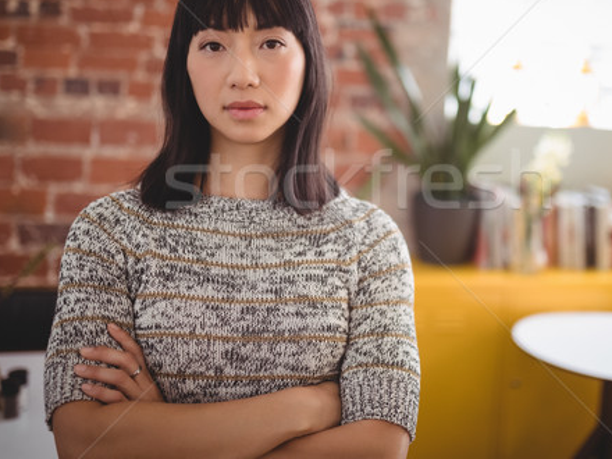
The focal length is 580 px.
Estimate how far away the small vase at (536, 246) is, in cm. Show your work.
Edge pixels: (522, 214), (525, 272)
Real span ~ 21.4 cm
Span in the image = sqrt((525 - 522)**2 + (272 - 214)**2) = 58 px
Depth = focal length * real span / span in the image = 580 * 21.4 / 58 = 214.0 cm
